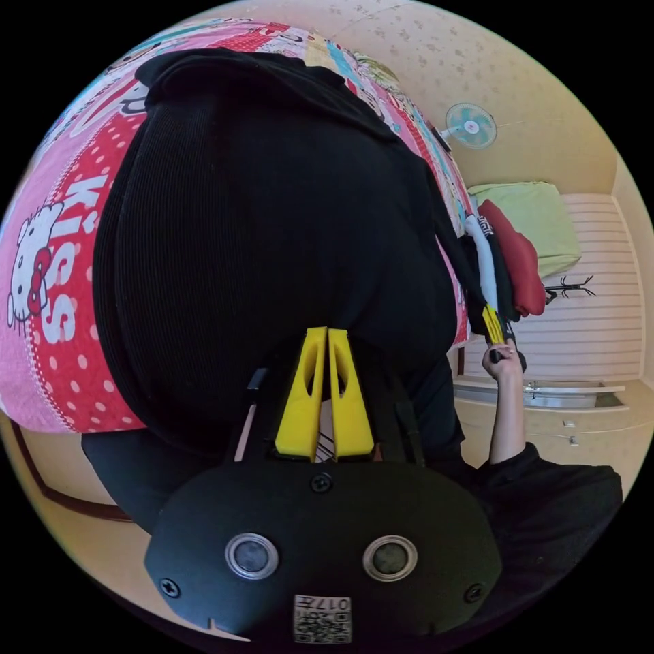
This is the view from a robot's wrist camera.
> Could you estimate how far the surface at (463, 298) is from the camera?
Approximately 45.6 centimetres.
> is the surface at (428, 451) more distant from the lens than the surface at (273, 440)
Yes.
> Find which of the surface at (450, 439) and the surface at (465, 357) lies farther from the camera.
The surface at (465, 357).
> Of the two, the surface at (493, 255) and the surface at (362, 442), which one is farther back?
The surface at (493, 255).
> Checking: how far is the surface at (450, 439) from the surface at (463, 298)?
Approximately 39.4 centimetres.
